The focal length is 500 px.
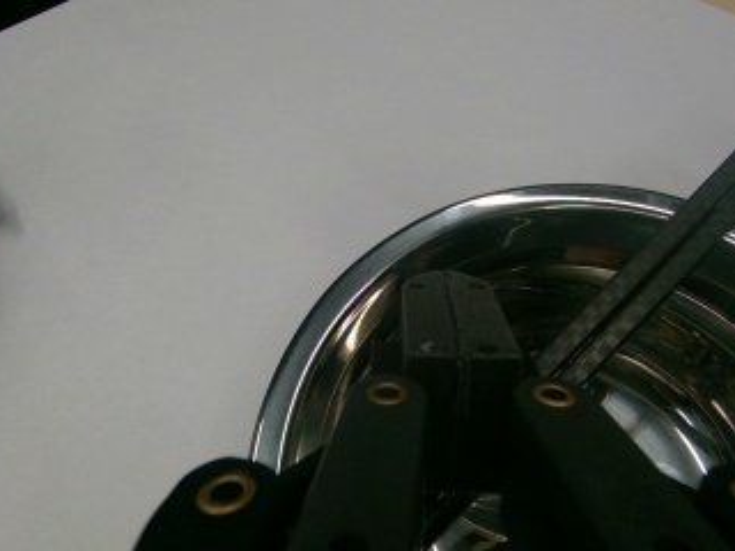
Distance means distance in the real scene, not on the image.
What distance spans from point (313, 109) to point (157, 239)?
0.094 m

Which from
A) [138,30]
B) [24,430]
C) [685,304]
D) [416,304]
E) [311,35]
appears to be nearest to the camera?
[416,304]

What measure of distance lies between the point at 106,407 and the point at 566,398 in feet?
0.529

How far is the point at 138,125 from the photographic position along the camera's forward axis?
256 millimetres

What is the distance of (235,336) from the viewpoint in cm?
18.2

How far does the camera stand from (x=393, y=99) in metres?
0.234

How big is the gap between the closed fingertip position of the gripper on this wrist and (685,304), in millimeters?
68

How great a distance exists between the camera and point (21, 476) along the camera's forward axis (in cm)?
16.8

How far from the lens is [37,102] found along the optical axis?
281 mm

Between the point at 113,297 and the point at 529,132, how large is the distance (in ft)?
0.601

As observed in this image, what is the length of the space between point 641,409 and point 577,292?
0.038 m

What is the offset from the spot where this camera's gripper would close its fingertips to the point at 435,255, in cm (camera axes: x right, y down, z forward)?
(0.3, -1.4, 1.8)

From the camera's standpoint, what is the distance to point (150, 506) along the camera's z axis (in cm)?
15.6

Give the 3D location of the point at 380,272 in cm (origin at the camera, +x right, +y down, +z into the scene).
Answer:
(0.3, -0.1, 12.6)

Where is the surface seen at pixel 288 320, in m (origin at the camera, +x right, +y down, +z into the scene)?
(-0.028, 0.016, 0.182)

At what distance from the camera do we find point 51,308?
203 mm

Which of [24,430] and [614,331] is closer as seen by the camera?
[614,331]

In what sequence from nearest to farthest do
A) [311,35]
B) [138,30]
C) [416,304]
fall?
[416,304] → [311,35] → [138,30]

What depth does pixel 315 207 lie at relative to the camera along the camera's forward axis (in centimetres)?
20.7

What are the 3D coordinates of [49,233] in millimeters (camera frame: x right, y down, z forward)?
(-141, -19, 226)

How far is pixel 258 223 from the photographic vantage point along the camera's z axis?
0.682 feet

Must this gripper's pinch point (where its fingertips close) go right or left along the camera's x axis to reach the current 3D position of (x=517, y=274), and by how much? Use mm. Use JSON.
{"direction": "right", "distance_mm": 28}

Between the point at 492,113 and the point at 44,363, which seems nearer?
the point at 44,363

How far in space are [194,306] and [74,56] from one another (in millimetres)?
207

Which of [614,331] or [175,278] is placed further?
[175,278]

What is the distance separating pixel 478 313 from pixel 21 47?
35.6 cm

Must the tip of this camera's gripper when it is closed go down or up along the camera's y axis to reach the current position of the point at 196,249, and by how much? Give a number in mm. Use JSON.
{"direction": "up", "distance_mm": 19}
